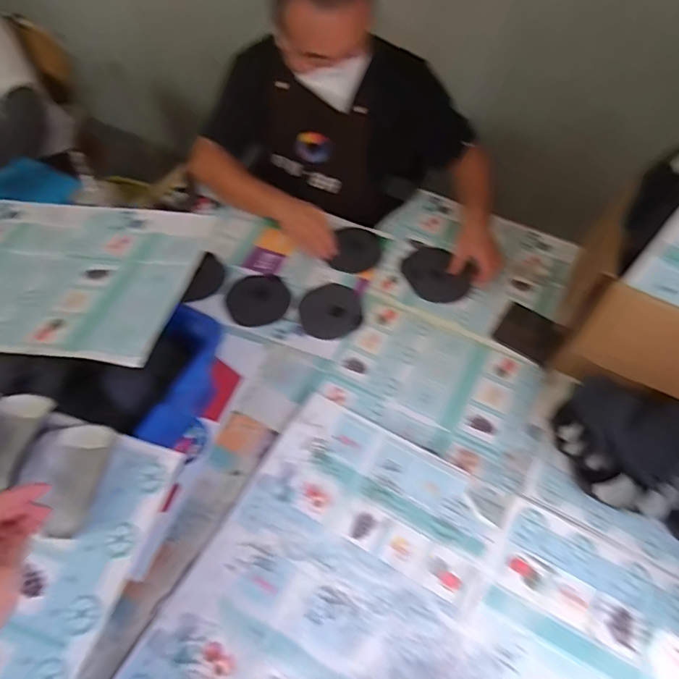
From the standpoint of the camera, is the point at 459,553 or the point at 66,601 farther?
the point at 459,553

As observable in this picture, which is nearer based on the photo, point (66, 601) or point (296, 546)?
point (66, 601)

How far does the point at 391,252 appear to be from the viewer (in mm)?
1148

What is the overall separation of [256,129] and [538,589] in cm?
116.3

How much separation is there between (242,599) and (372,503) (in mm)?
243

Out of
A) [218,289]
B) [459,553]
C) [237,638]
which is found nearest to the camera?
[237,638]

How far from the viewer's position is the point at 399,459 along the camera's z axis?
0.836 metres

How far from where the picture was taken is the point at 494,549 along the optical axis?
0.763 m

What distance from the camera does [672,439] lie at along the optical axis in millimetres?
786

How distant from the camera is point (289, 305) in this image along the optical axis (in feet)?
3.455

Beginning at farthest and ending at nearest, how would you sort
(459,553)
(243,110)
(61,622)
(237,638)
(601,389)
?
(243,110), (601,389), (459,553), (237,638), (61,622)

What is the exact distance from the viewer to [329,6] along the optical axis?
88.4cm

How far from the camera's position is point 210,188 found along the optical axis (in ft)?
4.330

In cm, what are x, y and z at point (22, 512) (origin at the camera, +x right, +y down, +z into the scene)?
(-29.2, 16.0, 44.6)

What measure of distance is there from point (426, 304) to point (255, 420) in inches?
17.33

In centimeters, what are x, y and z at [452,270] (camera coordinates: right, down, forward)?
(26.2, -16.0, 111.7)

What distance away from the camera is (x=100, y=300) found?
783 millimetres

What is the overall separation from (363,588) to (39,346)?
1.980 ft

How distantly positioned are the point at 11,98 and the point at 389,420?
48.07 inches

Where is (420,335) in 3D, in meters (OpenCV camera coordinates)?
(0.166, -0.008, 0.995)

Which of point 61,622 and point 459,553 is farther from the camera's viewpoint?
point 459,553

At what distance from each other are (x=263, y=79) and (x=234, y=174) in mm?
252

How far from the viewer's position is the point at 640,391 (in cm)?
82.2
